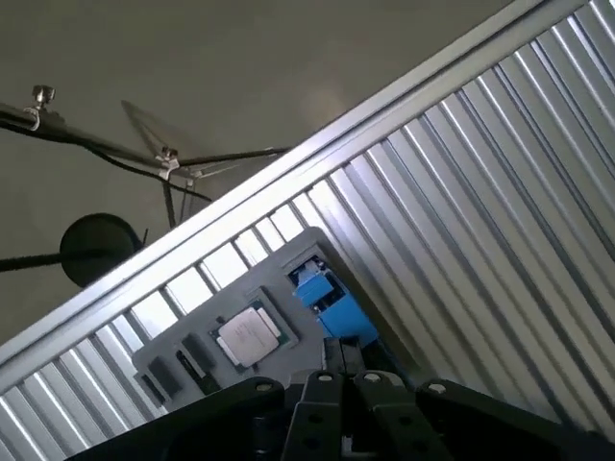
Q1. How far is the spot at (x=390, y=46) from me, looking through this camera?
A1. I'd say 1171 mm.

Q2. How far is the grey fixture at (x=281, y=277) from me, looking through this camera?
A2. I'd say 339 mm.

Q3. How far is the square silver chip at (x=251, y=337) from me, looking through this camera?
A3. I'd say 328 mm.

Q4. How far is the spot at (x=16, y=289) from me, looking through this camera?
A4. I'd say 1125 mm.

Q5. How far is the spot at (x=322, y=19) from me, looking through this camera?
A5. I'd say 1180 mm.

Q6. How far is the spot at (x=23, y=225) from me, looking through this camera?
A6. I'd say 1143 mm.

